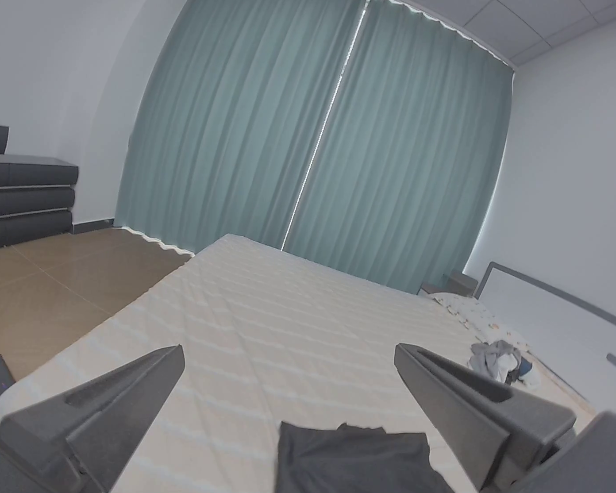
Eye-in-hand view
Judging by depth only, is the spot at (441, 310) nearer to the viewer than the spot at (124, 195)?
Options: Yes | No
Yes

Depth reading at the spot at (221, 287)?
Options: 0.76 m | 0.42 m
0.76 m

What is the Euclidean distance between the spot at (124, 195) and the spot at (322, 43)?
Options: 0.91 m | 1.42 m | 2.22 m
2.22 m

